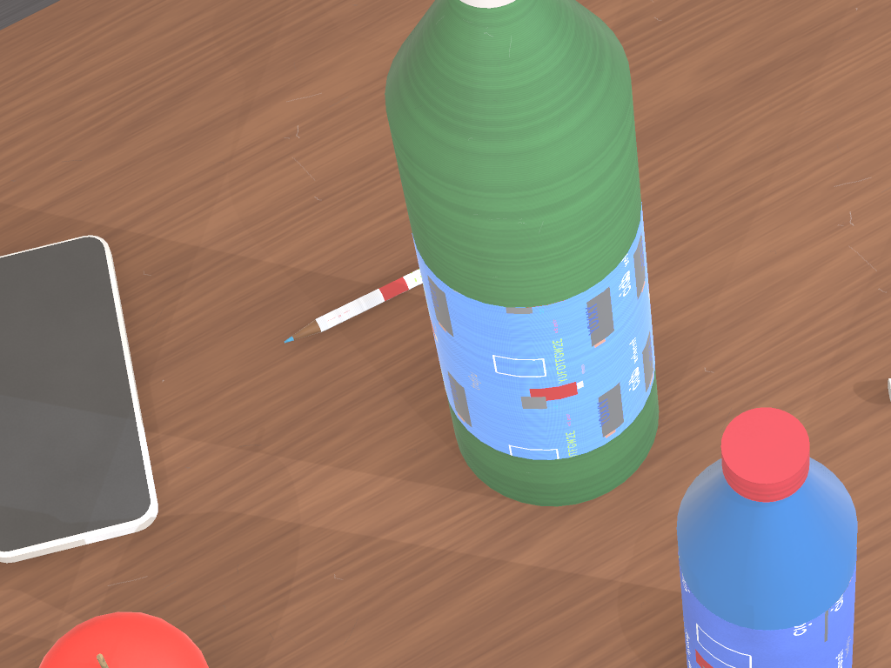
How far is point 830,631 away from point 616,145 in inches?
7.68

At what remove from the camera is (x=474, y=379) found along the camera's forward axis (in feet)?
3.465

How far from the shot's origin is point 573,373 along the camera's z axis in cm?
104.0

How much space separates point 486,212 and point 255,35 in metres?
0.365

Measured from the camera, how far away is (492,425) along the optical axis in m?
1.081

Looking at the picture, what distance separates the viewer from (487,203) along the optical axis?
0.941m

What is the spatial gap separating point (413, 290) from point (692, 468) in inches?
6.06

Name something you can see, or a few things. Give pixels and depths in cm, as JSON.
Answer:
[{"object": "bottle", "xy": [767, 553], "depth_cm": 93.2}]

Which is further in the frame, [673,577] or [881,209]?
[881,209]

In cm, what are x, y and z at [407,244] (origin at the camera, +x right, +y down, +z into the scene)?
(-1.7, -4.0, 120.6)

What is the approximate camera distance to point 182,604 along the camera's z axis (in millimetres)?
1121

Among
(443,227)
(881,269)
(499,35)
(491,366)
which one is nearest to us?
(499,35)

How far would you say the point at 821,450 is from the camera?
3.696ft

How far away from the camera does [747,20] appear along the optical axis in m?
1.252

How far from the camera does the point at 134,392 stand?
3.842 ft

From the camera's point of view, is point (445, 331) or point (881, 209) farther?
point (881, 209)

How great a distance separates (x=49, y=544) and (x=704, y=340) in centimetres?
29.4

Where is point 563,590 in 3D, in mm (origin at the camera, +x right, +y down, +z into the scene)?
(49, 106, 1105)
